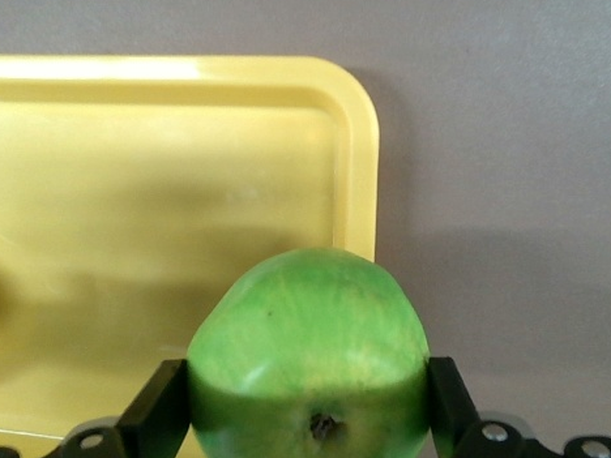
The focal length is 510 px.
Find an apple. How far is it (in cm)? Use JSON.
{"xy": [307, 359], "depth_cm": 12.9}
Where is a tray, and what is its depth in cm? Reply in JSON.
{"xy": [101, 192], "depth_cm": 29.0}
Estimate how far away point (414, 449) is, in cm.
14.0
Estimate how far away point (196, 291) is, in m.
0.291
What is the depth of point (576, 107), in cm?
24.8
